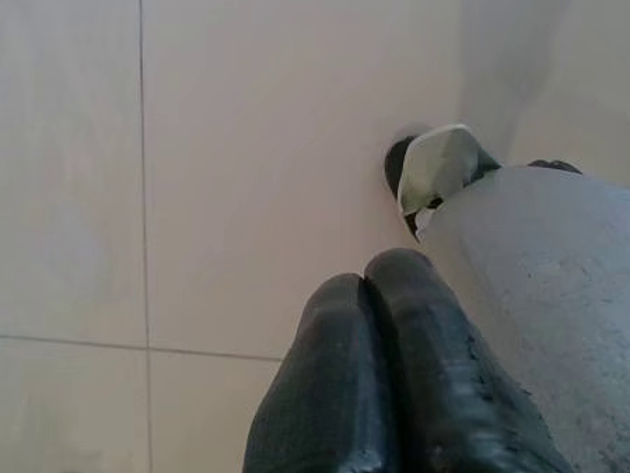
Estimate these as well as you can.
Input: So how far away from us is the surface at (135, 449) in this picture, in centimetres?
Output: 78
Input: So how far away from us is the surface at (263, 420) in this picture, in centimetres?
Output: 6
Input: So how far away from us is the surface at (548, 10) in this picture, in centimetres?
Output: 61
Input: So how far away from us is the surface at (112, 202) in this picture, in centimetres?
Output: 69
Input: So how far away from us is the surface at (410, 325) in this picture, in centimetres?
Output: 7
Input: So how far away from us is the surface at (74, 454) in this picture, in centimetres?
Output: 78
